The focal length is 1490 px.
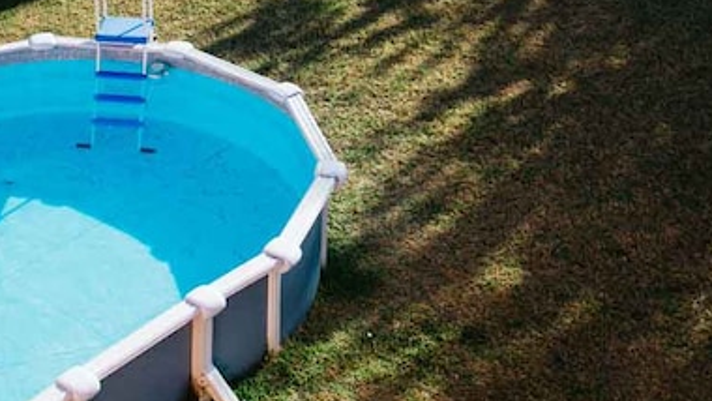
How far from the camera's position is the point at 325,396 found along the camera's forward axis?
9472 mm

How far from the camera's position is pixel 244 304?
941 centimetres

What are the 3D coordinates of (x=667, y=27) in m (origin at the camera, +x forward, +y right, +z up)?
(13.57, 2.83, 1.58)

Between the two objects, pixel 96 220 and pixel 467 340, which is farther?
pixel 96 220

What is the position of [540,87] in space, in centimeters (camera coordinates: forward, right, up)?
(1268, 157, 96)

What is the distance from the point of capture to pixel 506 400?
30.9ft

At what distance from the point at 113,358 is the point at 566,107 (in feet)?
17.0

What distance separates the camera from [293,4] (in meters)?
13.8

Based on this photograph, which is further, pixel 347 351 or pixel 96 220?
pixel 96 220

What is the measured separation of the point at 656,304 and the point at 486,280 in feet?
3.83

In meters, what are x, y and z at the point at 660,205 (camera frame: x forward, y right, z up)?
(11.25, 2.28, -0.03)

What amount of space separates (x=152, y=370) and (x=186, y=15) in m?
5.39

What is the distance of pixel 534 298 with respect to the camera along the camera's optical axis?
1027cm

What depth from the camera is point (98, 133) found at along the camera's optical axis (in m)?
12.9

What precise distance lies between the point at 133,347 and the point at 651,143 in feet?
16.5

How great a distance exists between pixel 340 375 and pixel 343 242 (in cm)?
144

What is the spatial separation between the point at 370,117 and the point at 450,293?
237 cm

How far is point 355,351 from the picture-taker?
9.84 metres

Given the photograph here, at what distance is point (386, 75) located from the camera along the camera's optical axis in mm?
12804

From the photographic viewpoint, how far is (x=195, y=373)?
9.27 metres
